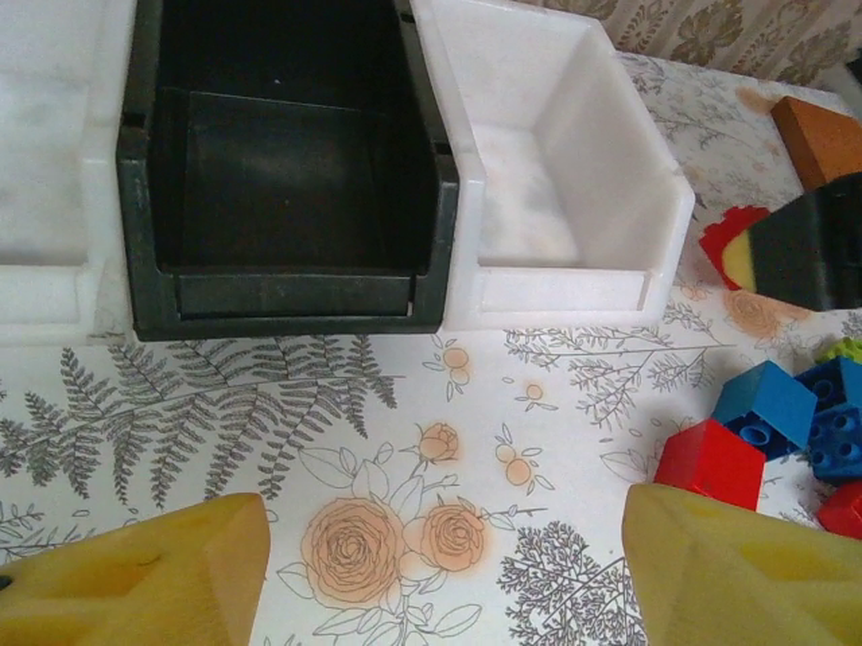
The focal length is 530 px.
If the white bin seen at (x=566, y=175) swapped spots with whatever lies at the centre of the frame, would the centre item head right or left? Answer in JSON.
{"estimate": "right"}
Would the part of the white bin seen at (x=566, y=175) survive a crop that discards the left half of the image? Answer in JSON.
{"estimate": "yes"}
